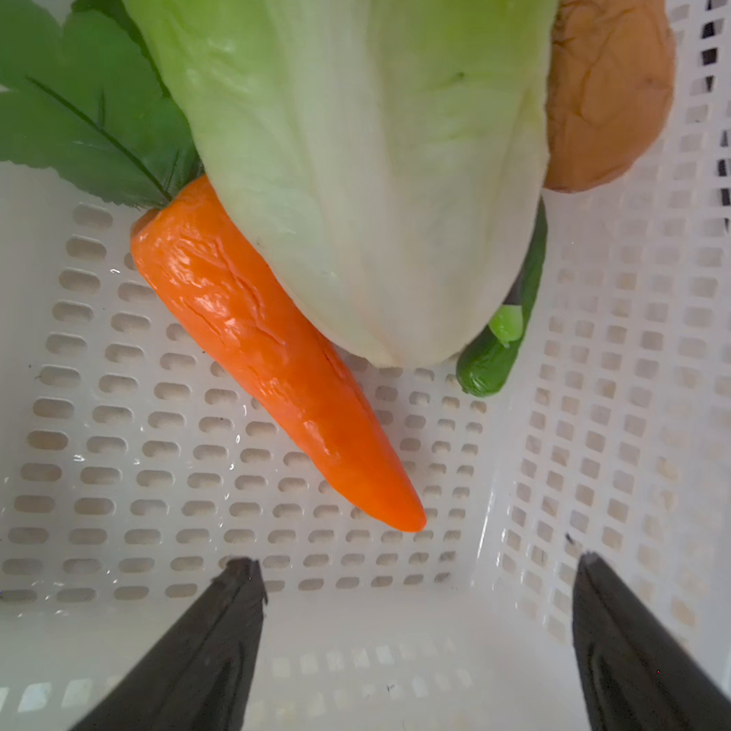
(1) Would moving the gripper 9.9 in in its pointing direction leave it still before the brown potato?
A: Yes B: No
Solution: B
(2) Quick check: fingertips to the white basket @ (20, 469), along the approach axis, how far?
A: 1.0 in B: 2.0 in
Solution: B
(3) Do the fingers need to come up or go down in the wrist cam's view to aim at the carrot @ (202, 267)?
A: up B: down
Solution: A
(4) Operator question: is the brown potato to the gripper's left in this view?
A: No B: Yes
Solution: A
(5) How much more must the gripper move forward for its fingers to be level with the carrot?
A: 3.6 in B: 2.5 in C: 1.7 in
Solution: B
(6) Does reaching the carrot mean moving the hand left or right?
A: left B: right
Solution: A
(7) Left or right of the claw is the white basket?
A: right B: left
Solution: B
